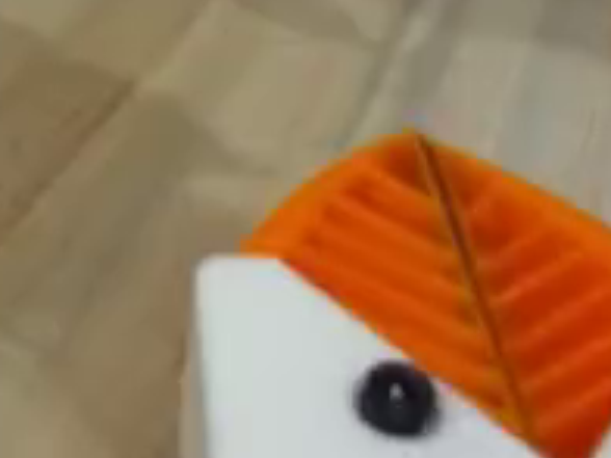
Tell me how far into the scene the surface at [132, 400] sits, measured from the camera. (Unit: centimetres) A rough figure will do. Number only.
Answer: 35
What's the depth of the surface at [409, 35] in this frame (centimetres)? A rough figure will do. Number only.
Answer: 56
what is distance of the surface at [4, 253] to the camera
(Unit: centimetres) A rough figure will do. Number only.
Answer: 38
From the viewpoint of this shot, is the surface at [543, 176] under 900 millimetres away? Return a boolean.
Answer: True
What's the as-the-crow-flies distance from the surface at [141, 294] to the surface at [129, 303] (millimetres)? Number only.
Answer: 7
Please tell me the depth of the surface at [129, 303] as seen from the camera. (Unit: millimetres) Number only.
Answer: 383
